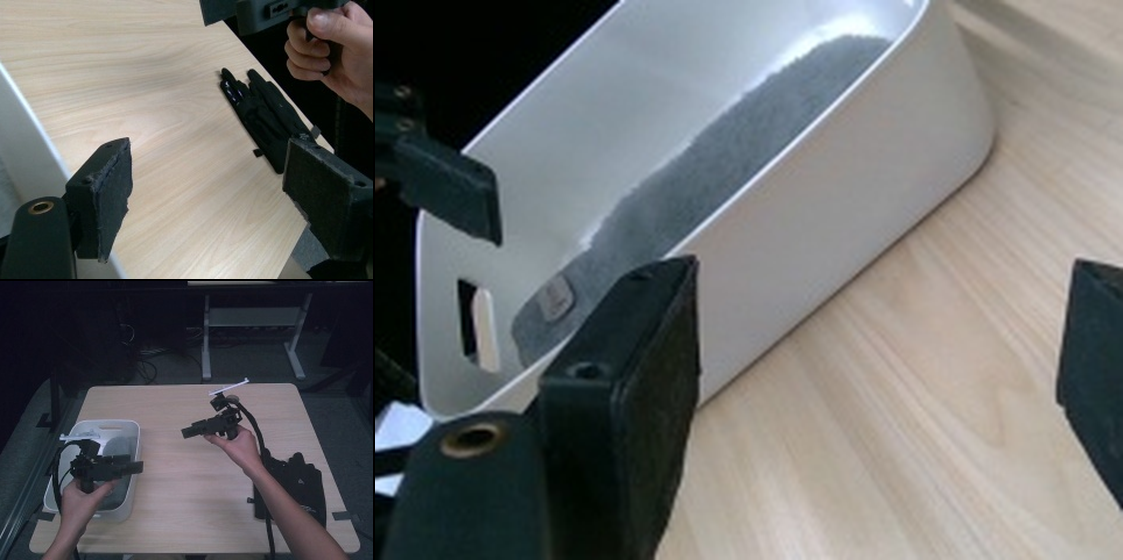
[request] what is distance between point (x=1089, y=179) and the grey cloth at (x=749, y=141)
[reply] A straight line from point (x=1089, y=179) to the grey cloth at (x=749, y=141) would be 5.9 inches long.
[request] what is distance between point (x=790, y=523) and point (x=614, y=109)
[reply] A straight line from point (x=790, y=523) to point (x=614, y=109) would be 10.5 inches long.
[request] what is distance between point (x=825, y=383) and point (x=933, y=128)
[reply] A straight line from point (x=825, y=383) to point (x=933, y=128) would be 4.7 inches long.
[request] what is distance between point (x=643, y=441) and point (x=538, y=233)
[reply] A straight line from point (x=643, y=441) to point (x=538, y=233) would be 15.7 inches long.
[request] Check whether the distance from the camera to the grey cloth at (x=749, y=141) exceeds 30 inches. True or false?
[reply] false
